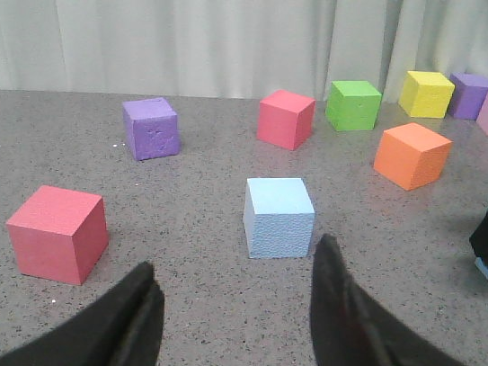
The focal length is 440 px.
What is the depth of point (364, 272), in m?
0.44
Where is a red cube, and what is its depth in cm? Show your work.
Pixel: (58, 231)
Endpoints: (6, 225), (107, 243)
Size in the image = √((107 − 6)² + (243 − 225)²) = 103 px
Real size ≈ 9.2 cm
Depth = focal length × real size / size in the image = 440 × 9.2 / 103 = 39.3 cm
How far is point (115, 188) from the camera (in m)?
0.53
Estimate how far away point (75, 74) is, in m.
0.72
